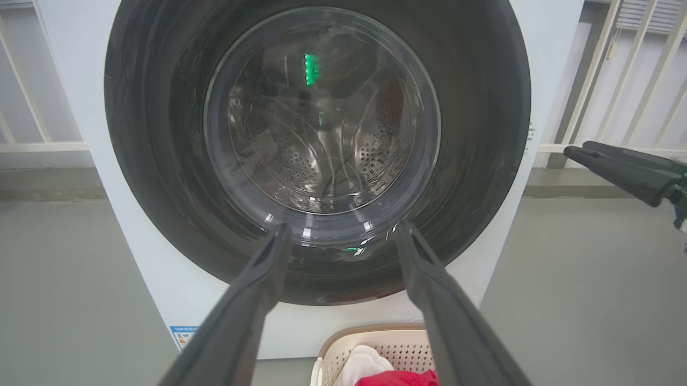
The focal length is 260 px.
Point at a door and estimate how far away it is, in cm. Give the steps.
Location: (472, 161)
Endpoints: (115, 152), (523, 152)
Size in pixels = 523 − 115 = 408 px
Real size ≈ 47.2 cm
Distance = focal length × real size ÷ size in pixels = 260 × 47.2 ÷ 408 = 30.1 cm
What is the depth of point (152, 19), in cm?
24.1
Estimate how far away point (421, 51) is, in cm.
28.3
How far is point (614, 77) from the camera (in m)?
1.273
